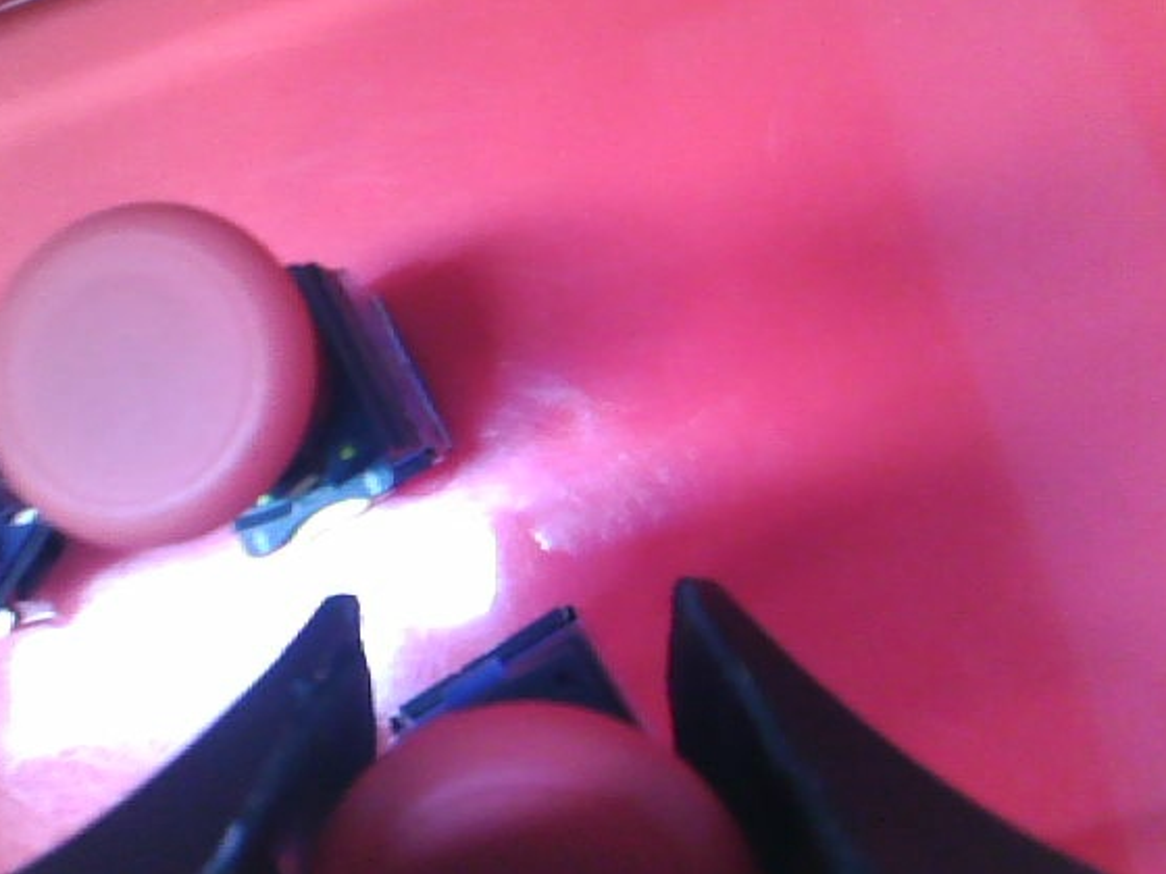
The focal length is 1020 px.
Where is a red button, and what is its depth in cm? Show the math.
Location: (519, 810)
Edges: (340, 806), (723, 806)
Size in the image = 723 - 340 = 383 px
Physical size ~ 3.1 cm
Depth = focal length * physical size / size in the image = 1020 * 3.1 / 383 = 8.3 cm
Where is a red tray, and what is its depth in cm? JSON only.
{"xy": [790, 225], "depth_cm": 17.7}
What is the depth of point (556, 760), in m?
0.083
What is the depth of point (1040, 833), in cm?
16.4
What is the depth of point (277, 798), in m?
0.074
